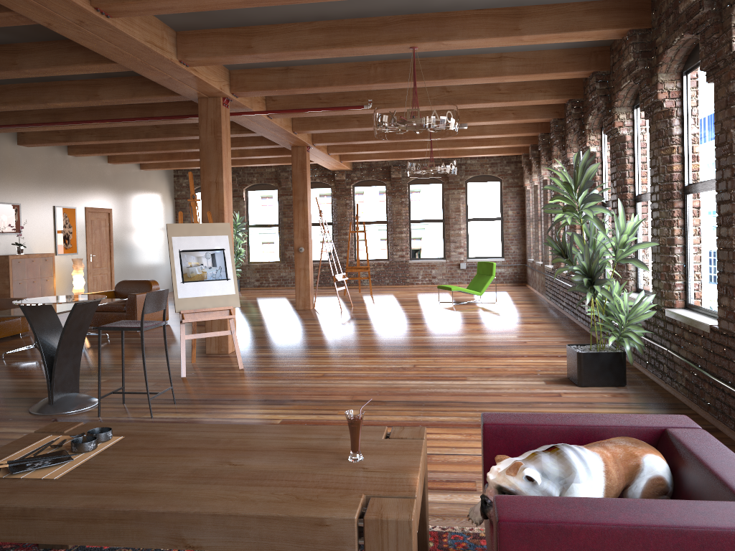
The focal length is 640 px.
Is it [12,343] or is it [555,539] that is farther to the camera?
[12,343]

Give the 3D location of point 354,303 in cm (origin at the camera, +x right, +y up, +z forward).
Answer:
(-25, -117, 1284)

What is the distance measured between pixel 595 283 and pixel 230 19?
402 centimetres

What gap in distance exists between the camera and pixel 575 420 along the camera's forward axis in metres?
2.65

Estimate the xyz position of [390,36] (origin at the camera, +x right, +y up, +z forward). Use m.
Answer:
(0.21, 1.92, 5.83)

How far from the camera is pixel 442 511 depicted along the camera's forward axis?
10.4 feet

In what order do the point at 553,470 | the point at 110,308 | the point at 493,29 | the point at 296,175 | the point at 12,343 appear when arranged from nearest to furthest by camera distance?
the point at 553,470, the point at 493,29, the point at 12,343, the point at 110,308, the point at 296,175

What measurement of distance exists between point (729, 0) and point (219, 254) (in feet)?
16.8

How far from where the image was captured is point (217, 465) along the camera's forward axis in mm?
2351

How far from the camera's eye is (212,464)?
7.77 ft

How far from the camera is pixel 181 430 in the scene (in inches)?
110

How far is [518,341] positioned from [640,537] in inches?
253

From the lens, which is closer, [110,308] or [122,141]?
[110,308]

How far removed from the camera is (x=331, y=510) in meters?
1.94

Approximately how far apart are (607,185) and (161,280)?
1193 cm

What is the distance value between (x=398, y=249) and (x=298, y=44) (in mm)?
10922

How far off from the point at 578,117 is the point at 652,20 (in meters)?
2.98

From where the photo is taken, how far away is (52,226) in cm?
1205

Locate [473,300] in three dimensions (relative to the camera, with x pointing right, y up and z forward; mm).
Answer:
(2152, -1101, 12924)

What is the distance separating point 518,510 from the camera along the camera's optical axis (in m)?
1.81

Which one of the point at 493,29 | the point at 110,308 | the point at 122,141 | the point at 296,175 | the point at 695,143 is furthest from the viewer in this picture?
the point at 296,175

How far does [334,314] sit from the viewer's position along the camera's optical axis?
440 inches

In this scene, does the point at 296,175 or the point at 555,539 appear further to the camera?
the point at 296,175
